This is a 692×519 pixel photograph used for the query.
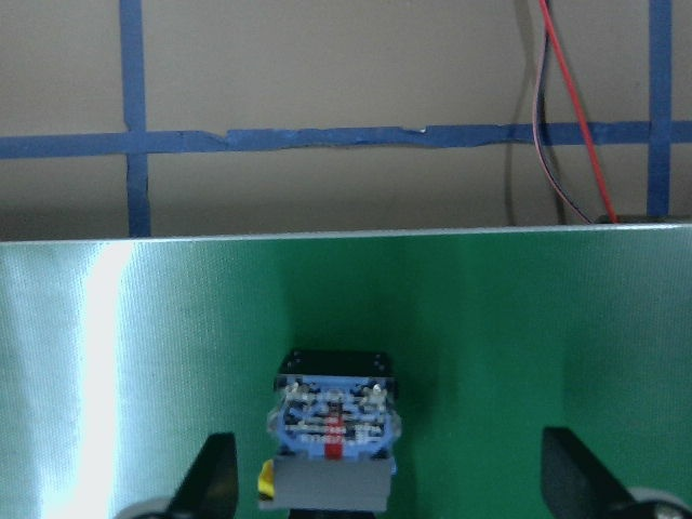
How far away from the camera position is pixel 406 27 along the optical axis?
0.22 metres

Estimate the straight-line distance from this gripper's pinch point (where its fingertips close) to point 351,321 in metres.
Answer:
0.04

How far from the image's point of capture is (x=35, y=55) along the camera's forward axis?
0.23 meters

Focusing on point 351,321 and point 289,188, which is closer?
point 351,321

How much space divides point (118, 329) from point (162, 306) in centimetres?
1.7

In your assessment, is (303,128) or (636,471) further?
(303,128)

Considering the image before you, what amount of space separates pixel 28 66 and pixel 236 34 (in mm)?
96

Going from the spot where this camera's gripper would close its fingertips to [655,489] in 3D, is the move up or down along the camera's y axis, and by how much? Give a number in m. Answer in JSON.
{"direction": "down", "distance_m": 0.020}

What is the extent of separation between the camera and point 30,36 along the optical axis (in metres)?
0.23

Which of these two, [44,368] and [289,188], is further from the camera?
[289,188]

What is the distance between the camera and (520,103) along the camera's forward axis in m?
0.23

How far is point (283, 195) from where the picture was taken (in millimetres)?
231

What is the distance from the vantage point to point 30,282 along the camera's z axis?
0.542 ft

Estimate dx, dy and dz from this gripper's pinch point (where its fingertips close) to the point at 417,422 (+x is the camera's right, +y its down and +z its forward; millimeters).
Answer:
(11, -3, 8)

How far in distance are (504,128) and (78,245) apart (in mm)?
179

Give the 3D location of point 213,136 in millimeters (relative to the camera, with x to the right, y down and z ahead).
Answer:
(-61, -56, 228)

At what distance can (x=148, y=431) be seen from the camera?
0.17m

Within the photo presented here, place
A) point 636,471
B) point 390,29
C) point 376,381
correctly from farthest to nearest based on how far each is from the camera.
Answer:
point 390,29 > point 636,471 > point 376,381

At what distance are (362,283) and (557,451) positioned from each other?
0.241ft

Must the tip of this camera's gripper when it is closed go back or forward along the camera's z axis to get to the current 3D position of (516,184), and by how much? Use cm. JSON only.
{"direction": "forward", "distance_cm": 6.9}

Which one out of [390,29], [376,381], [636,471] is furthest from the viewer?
[390,29]

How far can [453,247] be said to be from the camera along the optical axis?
16.2 centimetres

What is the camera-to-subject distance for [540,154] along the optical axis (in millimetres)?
218

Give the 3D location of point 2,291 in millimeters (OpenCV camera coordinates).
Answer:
(-114, 11, 166)

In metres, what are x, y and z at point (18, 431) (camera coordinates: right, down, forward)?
(-0.112, 0.059, 0.170)

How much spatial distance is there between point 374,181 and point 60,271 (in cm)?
13.1

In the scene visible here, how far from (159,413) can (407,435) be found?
8.3cm
